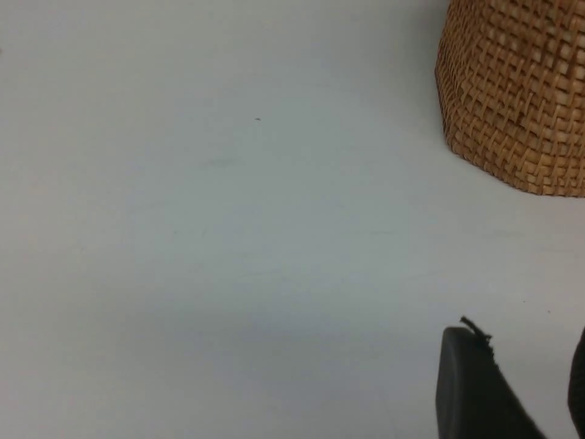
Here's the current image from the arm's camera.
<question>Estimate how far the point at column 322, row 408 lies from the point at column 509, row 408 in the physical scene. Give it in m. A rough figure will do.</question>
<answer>From the point at column 509, row 408 to the point at column 322, row 408 it is 0.15 m.</answer>
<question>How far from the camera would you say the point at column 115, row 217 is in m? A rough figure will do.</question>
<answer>In camera coordinates, the point at column 115, row 217 has a depth of 0.29 m.</answer>
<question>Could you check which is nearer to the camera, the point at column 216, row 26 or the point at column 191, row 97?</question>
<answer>Between the point at column 216, row 26 and the point at column 191, row 97, the one more in the foreground is the point at column 191, row 97.</answer>
